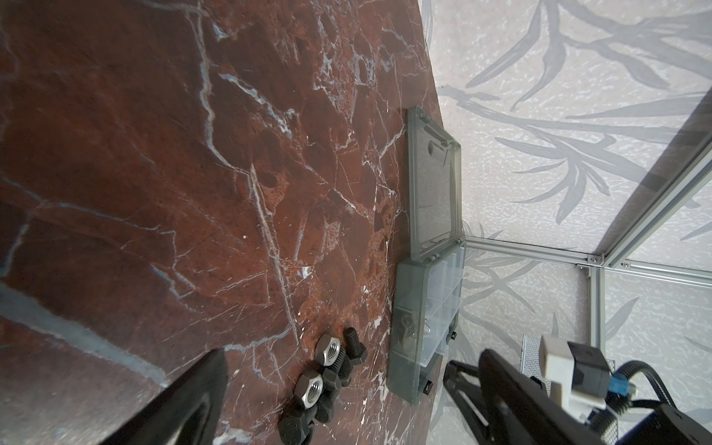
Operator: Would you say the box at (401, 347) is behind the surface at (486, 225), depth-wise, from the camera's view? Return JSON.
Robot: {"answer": false}
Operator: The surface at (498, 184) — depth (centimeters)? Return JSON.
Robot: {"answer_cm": 64.6}
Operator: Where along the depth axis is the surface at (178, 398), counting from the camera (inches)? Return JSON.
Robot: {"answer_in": 2.7}
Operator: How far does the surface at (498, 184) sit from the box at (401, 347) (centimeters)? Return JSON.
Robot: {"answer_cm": 49.1}
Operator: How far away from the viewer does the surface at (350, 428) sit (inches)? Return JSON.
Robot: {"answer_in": 12.1}
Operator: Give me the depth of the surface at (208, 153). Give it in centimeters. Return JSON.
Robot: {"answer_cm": 13.5}
